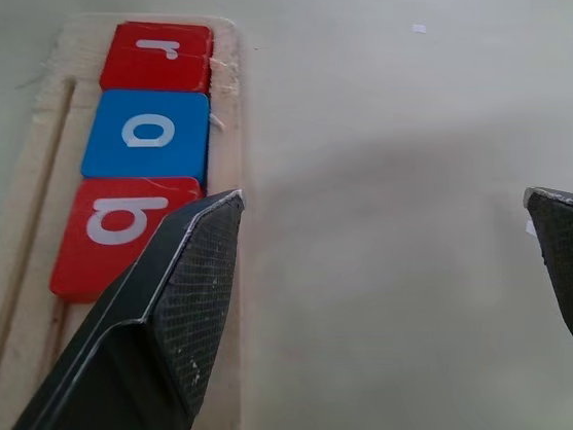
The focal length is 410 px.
(1) Is it false that the blue block at pixel (147, 132) sits right of the photo's centre?
A. no
B. yes
Solution: B
(2) Discarding the one that sits higher in the picture, which of the red block at pixel (152, 57) or the blue block at pixel (147, 132) is kept?
A. the red block
B. the blue block
Solution: B
(3) If the photo is rotated 90 degrees clockwise, which ends up farther left: the blue block at pixel (147, 132) or the red block at pixel (152, 57)?
A. the blue block
B. the red block
Solution: A
